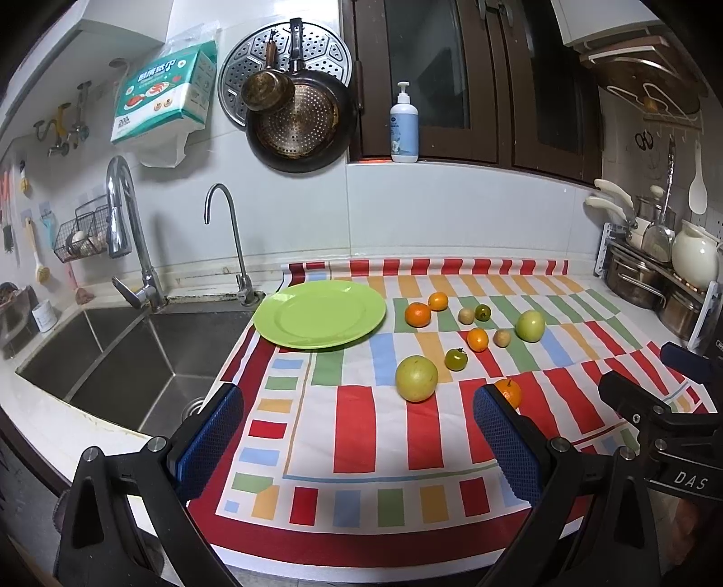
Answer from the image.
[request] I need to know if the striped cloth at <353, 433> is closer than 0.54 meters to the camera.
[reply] Yes.
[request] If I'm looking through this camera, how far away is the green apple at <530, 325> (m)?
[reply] 0.364 meters.
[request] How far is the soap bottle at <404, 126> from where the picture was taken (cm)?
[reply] 48.1 centimeters.
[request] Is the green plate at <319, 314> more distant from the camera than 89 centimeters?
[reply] No.
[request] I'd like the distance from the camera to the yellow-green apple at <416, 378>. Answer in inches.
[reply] 11.1 inches.
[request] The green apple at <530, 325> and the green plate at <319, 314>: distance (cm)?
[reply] 34.6 centimeters.
